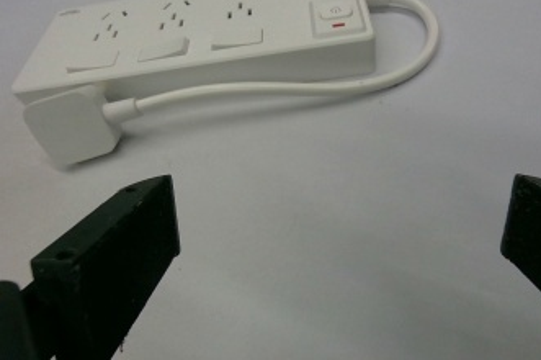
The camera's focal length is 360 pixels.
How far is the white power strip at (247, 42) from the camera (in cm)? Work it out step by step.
Real span ≈ 24.8 cm
Opposite edges: (20, 98), (414, 2)
Span in pixels = √((414 - 20)² + (98 - 2)²) = 406 px
Distance from the camera = focal length · real span / span in pixels = 360 · 24.8 / 406 = 22.0 cm
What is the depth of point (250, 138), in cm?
19.0
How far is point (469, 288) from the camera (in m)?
0.13
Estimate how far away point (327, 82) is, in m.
0.21
